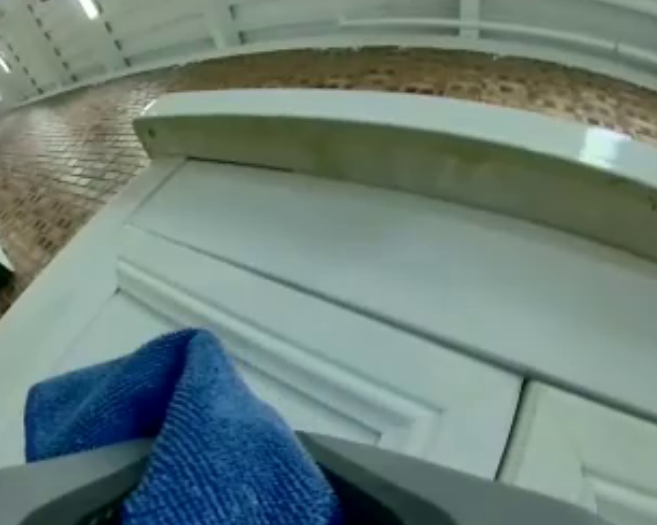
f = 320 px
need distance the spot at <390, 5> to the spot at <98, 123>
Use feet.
6.6 feet
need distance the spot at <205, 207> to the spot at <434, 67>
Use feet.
5.1 feet
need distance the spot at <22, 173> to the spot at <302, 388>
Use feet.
8.8 feet
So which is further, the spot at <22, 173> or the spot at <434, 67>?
the spot at <22, 173>
